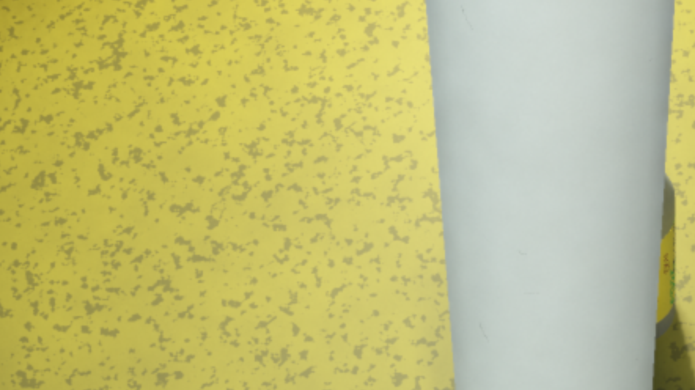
The camera sees point <518, 323> at a depth of 27.5 inches.
From where the picture was taken, point <664, 263> is about 41.9 inches away.
The depth of point <573, 173> is 24.9 inches.
The z-distance from the camera to point <673, 275> is 42.8 inches.
